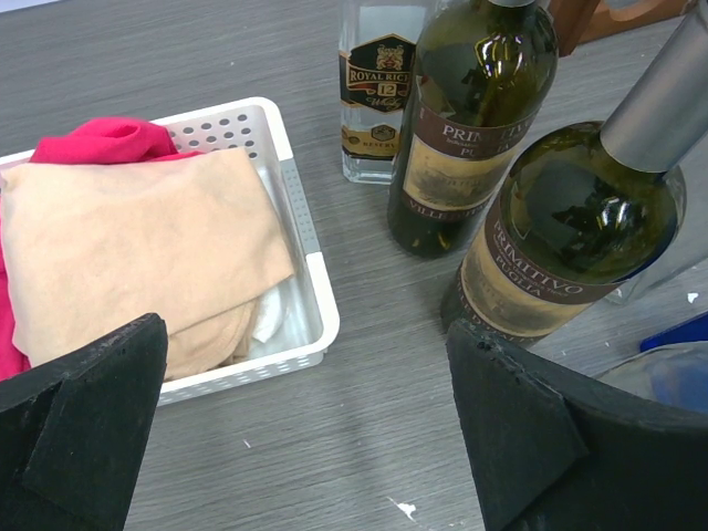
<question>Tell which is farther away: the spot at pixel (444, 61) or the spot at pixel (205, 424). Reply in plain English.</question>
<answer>Between the spot at pixel (444, 61) and the spot at pixel (205, 424), the object deeper in the scene is the spot at pixel (205, 424).</answer>
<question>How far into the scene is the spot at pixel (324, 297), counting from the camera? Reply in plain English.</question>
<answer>The z-distance from the camera to the spot at pixel (324, 297) is 0.305 m.</answer>
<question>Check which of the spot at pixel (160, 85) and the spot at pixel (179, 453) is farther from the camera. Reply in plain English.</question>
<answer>Seen from the camera, of the spot at pixel (160, 85) and the spot at pixel (179, 453) the further one is the spot at pixel (160, 85).</answer>
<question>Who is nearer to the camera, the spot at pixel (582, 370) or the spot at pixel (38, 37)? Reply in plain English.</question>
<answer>Of the spot at pixel (582, 370) and the spot at pixel (38, 37), the lower depth value goes to the spot at pixel (582, 370).</answer>
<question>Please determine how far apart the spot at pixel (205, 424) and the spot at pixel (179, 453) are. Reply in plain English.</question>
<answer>The straight-line distance between the spot at pixel (205, 424) and the spot at pixel (179, 453) is 0.027 m.</answer>
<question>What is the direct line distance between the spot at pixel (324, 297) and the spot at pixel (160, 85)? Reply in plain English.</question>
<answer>The distance separating the spot at pixel (324, 297) and the spot at pixel (160, 85) is roughly 0.332 m.</answer>
